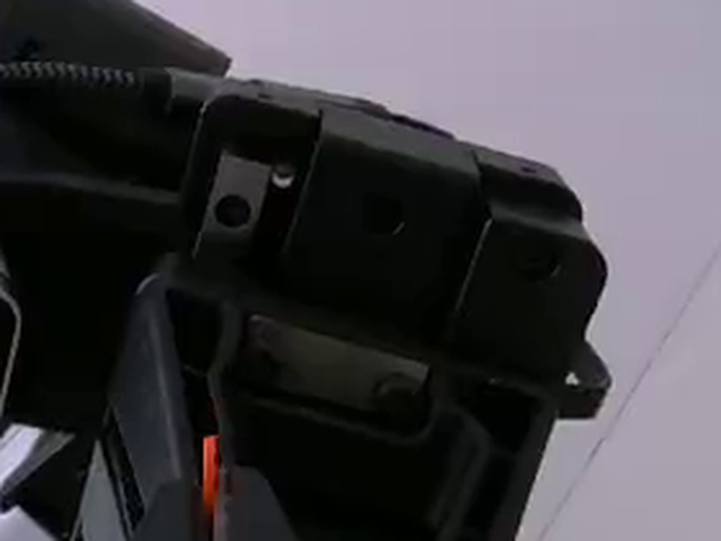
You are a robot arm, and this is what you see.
Input: I'd like to know the distance between the spot at (539, 495) and the spot at (359, 282). Answer in inches.
Output: 32.1 in.
Input: Estimate the distance between the camera and the spot at (560, 292). Answer in inches.
Output: 6.3 in.
Input: Is the distance from the camera to the spot at (539, 495) smaller than the distance from the camera to the spot at (359, 282)?
Output: No.
Input: What's the depth of the spot at (132, 408) in this frame (inches)?
Output: 5.8 in.
Input: Tell me which of the spot at (217, 114) and the spot at (650, 338) is more distant from the lens.
Output: The spot at (650, 338).
Input: I want to know how far the spot at (266, 325) is from the camera. Answer in inches.
Output: 6.0 in.
